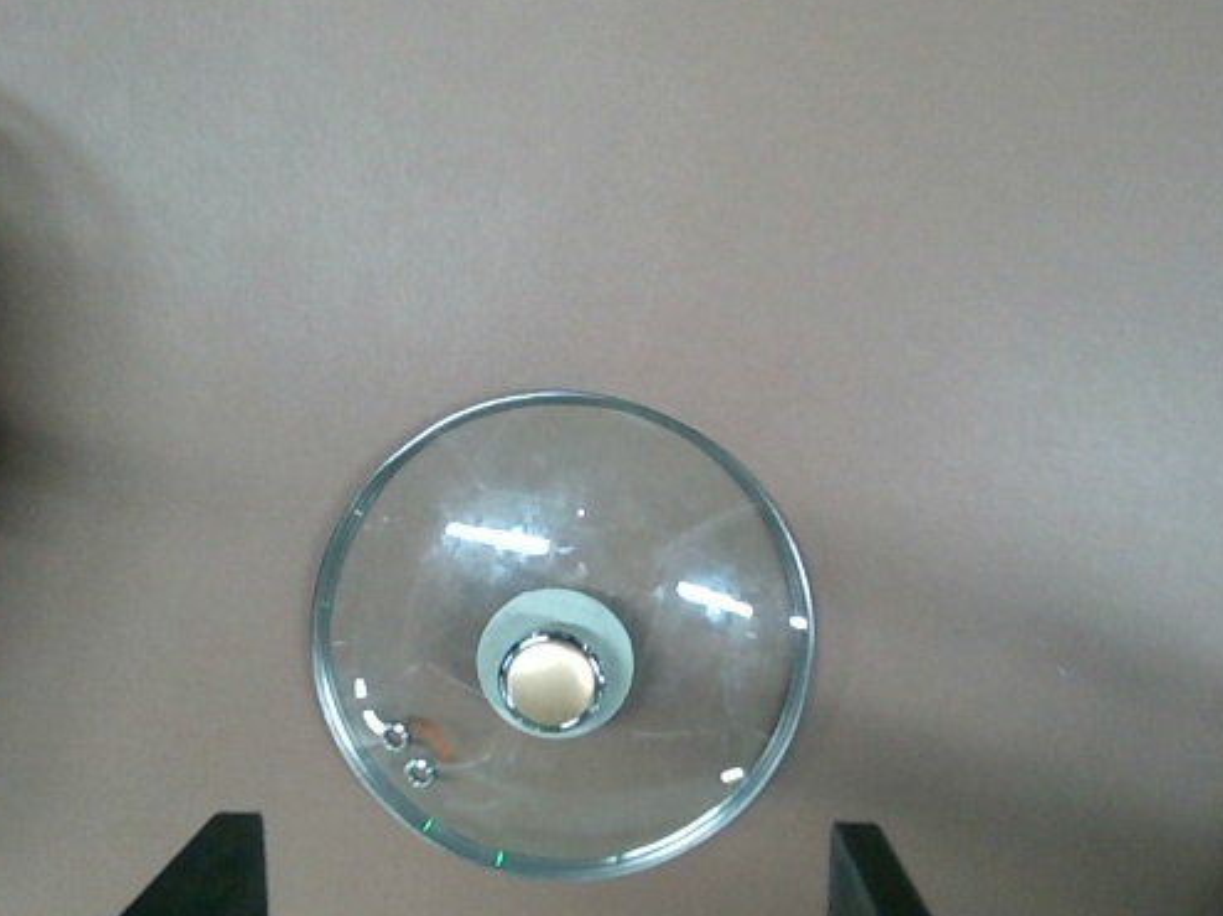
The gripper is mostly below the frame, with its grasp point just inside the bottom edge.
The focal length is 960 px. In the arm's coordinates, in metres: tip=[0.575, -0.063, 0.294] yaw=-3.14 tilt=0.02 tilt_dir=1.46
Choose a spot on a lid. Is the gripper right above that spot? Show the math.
Lid: at (565, 635)
Going straight down, the gripper lands at: (589, 577)
Gap right in the image ≈ -0.009 m
Gap up in the image ≈ -0.017 m
Image right, in the arm's axes = (cos(yaw), sin(yaw)) = (cos(-3.14), sin(-3.14)) = (-1.000, -0.002)
Image up, in the arm's axes = (-sin(yaw), cos(yaw)) = (0.002, -1.000)
Move = gap right × image right + gap up × image up = -0.009 × (-1.000, -0.002) + (-0.017) × (0.002, -1.000) = (0.009, 0.017) m
Goal = tip + move = (0.575, -0.063) + (0.009, 0.017) = (0.584, -0.046) m
Distance to move = √(0.009² + 0.017²) = 0.019 m
Lined up (within 0.02 m)? 0.019 < 0.02, so yes
